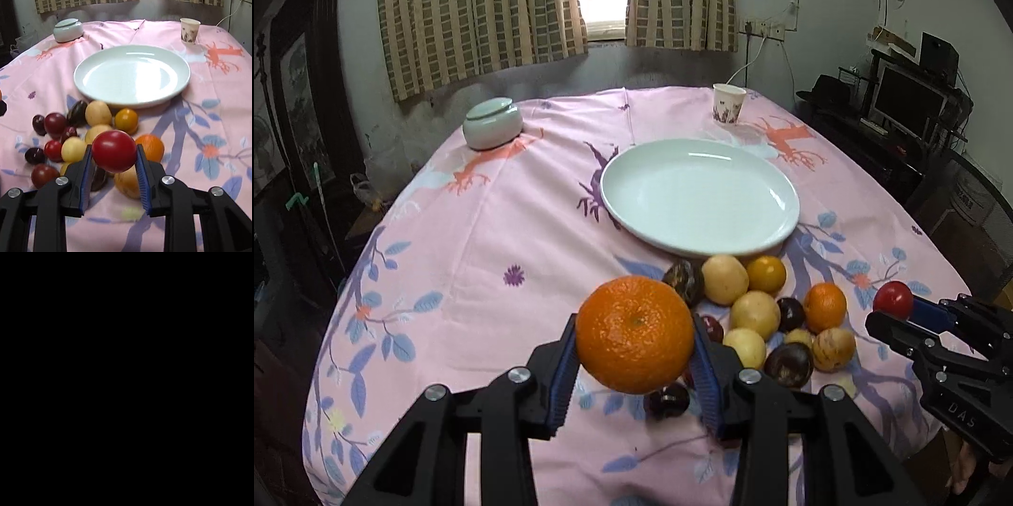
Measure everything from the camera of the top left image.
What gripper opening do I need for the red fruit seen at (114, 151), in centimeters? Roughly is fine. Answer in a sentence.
The red fruit seen at (114, 151) measures 3 centimeters across.
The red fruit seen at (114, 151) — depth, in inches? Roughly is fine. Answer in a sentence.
In this image, the depth of the red fruit seen at (114, 151) is roughly 4 inches.
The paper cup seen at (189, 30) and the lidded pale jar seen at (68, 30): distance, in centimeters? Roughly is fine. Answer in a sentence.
The distance from the paper cup seen at (189, 30) to the lidded pale jar seen at (68, 30) is 48 centimeters.
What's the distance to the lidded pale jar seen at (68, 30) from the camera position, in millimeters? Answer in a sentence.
Along the camera's viewing axis, the lidded pale jar seen at (68, 30) is 625 millimeters out.
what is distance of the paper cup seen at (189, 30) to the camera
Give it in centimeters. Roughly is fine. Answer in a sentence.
In this image, the depth of the paper cup seen at (189, 30) is roughly 47 centimeters.
